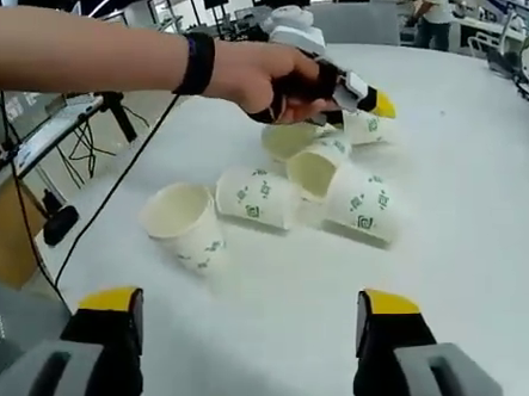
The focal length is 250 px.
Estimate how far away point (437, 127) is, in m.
0.348
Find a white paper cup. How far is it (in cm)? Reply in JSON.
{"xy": [179, 217], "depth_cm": 25.5}
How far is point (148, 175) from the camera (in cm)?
45.5
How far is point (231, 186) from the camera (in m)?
0.283
